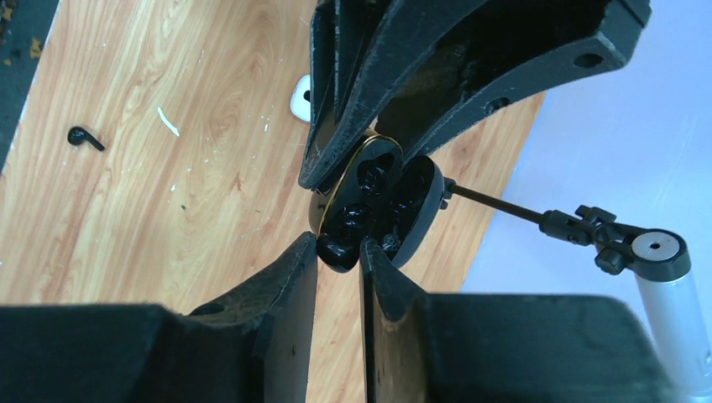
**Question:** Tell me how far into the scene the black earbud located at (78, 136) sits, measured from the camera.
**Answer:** 33.5 centimetres.

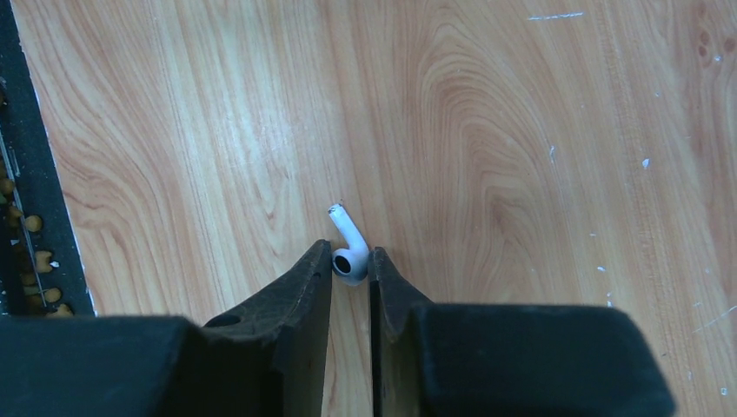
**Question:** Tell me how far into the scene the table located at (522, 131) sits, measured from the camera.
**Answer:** 15.3 centimetres.

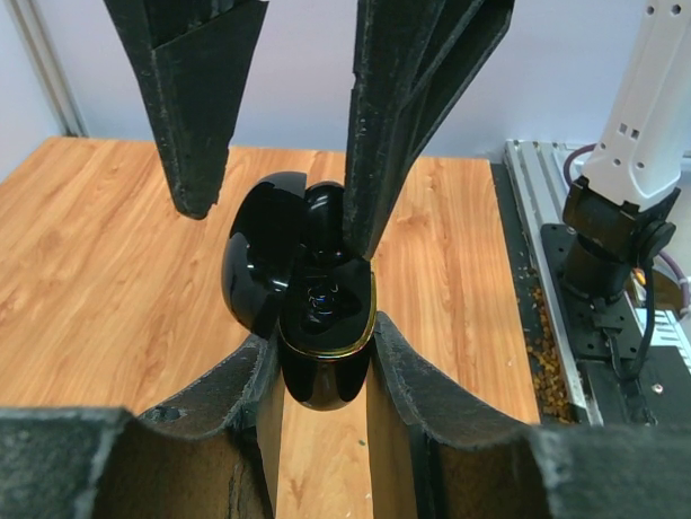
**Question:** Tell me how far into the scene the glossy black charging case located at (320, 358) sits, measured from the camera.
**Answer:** 10.4 centimetres.

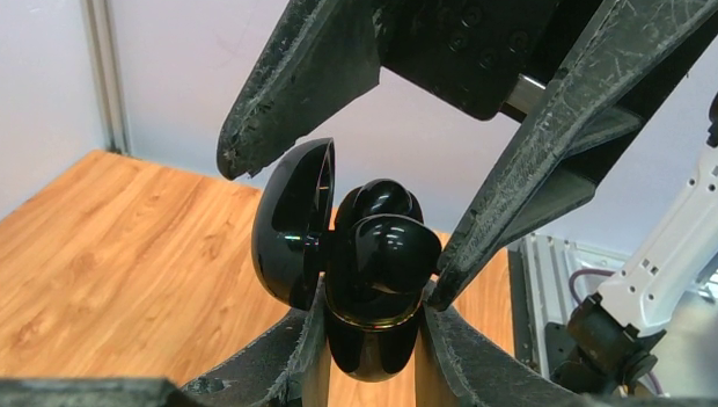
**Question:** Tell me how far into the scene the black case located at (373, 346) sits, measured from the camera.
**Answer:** 11.0 centimetres.

